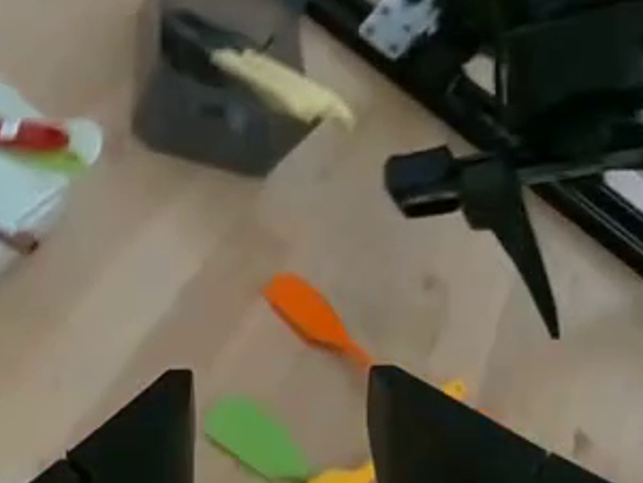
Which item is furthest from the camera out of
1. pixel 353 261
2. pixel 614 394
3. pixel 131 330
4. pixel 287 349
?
pixel 614 394

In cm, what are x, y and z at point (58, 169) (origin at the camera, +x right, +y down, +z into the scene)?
(-14.3, -3.9, 36.3)

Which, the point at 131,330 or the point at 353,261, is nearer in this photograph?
the point at 131,330

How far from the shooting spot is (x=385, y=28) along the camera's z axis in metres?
0.743

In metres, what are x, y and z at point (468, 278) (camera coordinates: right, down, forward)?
(0.125, 0.033, 0.627)

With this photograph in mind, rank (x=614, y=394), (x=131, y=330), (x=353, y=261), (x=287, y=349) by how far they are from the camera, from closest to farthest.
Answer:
(x=131, y=330), (x=287, y=349), (x=353, y=261), (x=614, y=394)

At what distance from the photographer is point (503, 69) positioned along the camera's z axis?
352 millimetres

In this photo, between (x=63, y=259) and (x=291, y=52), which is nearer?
(x=63, y=259)

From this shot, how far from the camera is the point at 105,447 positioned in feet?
0.241

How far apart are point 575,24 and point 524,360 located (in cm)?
34.3

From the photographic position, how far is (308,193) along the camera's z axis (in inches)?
22.81

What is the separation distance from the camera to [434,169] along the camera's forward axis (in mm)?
350

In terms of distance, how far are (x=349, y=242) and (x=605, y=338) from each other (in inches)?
10.89

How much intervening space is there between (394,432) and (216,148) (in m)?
0.446

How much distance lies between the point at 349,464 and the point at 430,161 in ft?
0.695

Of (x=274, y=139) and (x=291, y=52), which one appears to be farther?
(x=291, y=52)

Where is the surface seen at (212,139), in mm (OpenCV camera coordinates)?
(-82, -75, 511)

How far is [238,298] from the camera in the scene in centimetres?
48.2

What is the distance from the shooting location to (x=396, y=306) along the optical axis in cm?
56.0

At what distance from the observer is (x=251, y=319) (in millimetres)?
478

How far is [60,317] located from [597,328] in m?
0.498

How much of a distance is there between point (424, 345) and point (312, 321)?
0.103 metres

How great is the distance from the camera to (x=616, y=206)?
79.1 centimetres
